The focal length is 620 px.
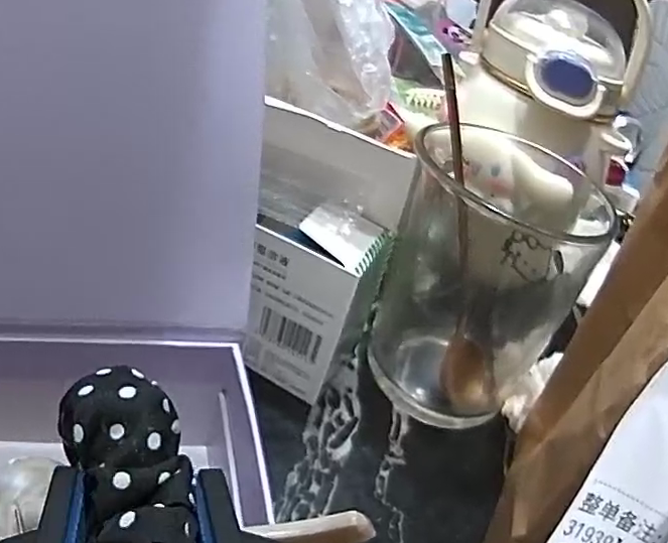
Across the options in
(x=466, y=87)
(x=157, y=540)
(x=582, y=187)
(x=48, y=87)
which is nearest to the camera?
(x=157, y=540)

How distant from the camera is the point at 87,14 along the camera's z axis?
15.2cm

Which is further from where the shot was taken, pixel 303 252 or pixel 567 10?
pixel 567 10

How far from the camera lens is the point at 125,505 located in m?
0.097

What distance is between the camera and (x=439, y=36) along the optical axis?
1.930 ft

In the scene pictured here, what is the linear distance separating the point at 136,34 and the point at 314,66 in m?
0.145

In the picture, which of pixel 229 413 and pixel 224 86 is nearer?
pixel 224 86

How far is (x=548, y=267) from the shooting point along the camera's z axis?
8.36 inches

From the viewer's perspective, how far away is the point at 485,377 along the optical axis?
254 mm

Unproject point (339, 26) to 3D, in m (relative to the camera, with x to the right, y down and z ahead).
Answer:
(0.008, -0.118, 0.289)

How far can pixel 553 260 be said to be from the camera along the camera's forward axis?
0.210 meters

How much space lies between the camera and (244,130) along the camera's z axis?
176 mm

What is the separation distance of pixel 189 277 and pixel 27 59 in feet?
0.265

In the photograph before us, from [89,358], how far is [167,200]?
0.057 meters

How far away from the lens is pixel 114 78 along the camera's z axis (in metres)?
0.159

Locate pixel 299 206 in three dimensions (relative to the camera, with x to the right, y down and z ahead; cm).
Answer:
(-1.3, -2.5, 24.1)

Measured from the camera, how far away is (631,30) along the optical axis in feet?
8.529

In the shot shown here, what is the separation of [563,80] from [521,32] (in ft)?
0.115

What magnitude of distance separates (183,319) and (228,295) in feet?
0.052

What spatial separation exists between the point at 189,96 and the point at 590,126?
0.205 metres

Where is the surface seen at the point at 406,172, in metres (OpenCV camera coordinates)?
(0.028, -0.036, 0.229)

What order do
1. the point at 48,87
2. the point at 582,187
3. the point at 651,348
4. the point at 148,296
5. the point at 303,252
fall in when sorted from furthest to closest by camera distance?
the point at 582,187
the point at 303,252
the point at 148,296
the point at 48,87
the point at 651,348

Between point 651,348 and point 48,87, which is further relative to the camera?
point 48,87
